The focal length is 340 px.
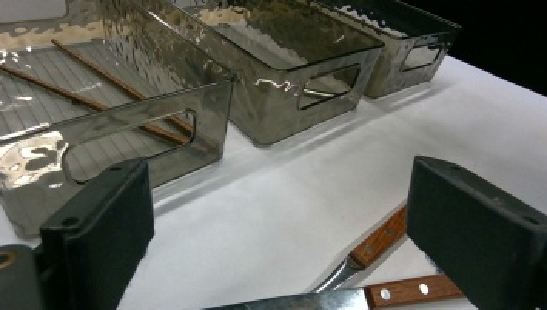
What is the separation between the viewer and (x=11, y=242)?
0.185 m

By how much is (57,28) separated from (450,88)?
1.650 feet

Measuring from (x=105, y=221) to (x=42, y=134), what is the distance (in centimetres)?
12.0

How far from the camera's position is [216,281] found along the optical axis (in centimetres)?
19.5

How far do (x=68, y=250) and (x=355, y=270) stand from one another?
0.185 meters

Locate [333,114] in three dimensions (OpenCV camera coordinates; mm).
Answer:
(61, -41, 348)

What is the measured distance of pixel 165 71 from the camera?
300 mm

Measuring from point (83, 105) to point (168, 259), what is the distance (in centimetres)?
17.7

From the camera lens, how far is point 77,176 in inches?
9.04

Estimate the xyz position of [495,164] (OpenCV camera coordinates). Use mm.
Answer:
(224, 9, 350)

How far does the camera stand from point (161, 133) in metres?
0.276

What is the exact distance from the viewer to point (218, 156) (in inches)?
10.52

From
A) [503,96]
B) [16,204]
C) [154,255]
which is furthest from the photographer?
[503,96]

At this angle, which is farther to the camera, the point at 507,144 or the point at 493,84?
the point at 493,84

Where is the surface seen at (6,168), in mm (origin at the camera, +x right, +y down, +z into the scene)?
(-130, 7, 155)

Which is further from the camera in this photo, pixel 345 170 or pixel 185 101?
pixel 345 170

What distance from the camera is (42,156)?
0.163 metres

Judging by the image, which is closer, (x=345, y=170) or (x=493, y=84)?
(x=345, y=170)

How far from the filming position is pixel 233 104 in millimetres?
299

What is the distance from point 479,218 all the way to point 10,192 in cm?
20.0

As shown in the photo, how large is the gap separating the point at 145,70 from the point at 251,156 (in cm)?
14.8

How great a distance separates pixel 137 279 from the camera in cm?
18.5

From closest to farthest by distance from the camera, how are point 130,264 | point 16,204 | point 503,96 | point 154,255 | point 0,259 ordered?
1. point 0,259
2. point 130,264
3. point 16,204
4. point 154,255
5. point 503,96
